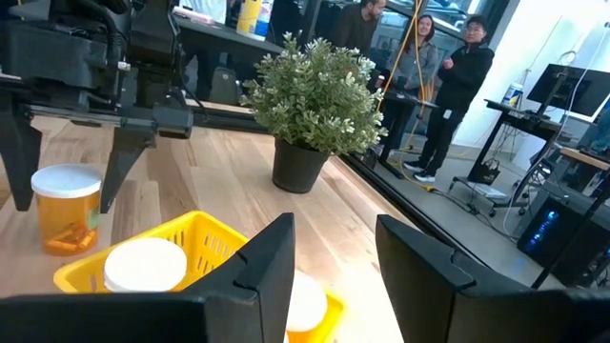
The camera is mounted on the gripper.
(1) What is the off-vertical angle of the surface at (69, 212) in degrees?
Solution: 9 deg
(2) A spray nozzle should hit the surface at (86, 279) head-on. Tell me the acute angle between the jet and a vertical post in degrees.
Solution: 64 deg
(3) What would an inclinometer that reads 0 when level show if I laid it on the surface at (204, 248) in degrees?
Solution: 73 deg
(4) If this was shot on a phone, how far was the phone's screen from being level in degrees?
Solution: 66 deg
